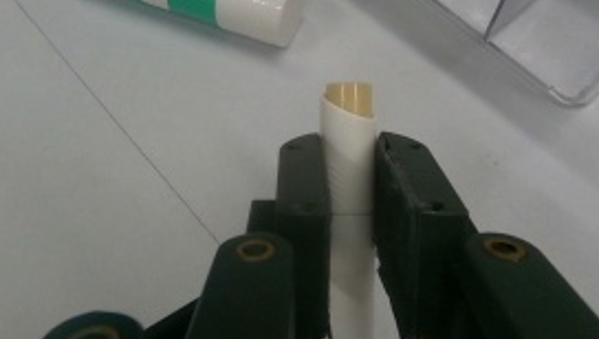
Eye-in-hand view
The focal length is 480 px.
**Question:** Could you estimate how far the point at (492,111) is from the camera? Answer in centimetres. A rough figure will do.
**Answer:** 17 cm

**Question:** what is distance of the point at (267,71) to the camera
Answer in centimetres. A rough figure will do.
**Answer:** 18 cm

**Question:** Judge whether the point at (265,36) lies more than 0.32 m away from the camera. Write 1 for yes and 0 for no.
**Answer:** 0

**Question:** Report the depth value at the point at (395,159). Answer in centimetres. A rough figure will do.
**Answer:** 9 cm

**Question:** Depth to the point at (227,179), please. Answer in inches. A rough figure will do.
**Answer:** 7 in

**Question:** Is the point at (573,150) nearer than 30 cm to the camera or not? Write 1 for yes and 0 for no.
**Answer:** 1

